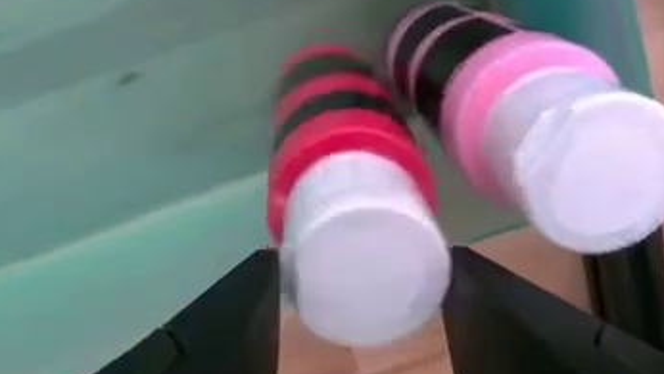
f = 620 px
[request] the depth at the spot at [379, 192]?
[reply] 0.095 meters
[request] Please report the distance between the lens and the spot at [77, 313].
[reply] 0.211 meters
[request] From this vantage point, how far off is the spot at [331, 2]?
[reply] 0.181 meters
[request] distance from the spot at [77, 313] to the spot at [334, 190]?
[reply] 0.150 meters
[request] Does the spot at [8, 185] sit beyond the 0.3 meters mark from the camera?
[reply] No
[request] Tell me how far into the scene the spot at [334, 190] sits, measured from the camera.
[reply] 0.097 meters
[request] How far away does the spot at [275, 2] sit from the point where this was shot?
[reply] 0.179 meters
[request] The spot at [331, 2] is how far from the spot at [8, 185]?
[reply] 0.115 meters
